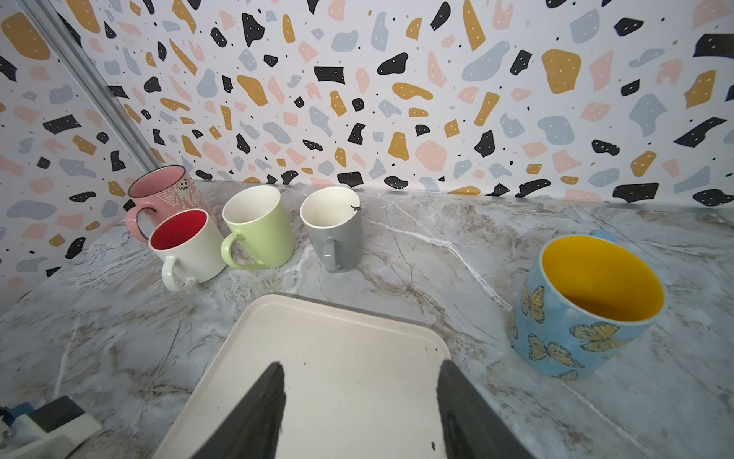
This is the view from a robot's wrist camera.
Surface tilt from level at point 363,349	0 deg
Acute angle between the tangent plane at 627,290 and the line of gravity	5 deg
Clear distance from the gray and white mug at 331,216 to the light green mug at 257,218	1.2 inches
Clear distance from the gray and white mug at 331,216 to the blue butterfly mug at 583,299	7.3 inches
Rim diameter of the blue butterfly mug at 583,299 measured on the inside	3.1 inches
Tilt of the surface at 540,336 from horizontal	90 deg
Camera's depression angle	43 deg
